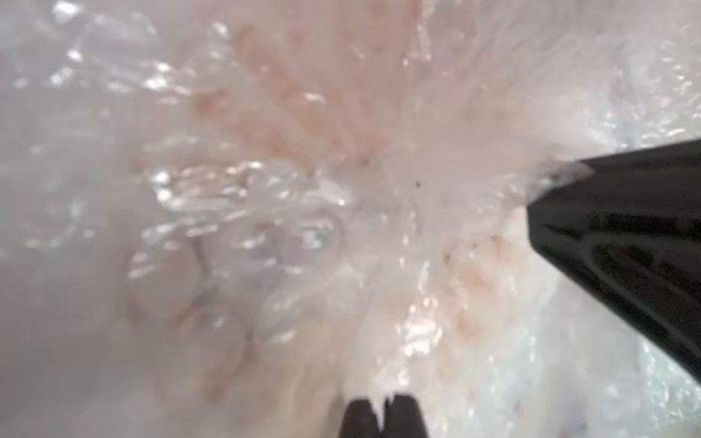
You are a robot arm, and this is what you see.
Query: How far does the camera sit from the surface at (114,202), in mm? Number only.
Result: 92
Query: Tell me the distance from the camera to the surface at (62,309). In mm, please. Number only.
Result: 92
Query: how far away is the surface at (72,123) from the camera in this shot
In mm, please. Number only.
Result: 85
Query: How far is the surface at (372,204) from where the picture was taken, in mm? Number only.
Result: 126
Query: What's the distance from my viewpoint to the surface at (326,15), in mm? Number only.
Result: 110
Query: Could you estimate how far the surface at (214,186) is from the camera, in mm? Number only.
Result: 103
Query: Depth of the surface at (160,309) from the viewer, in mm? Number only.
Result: 102
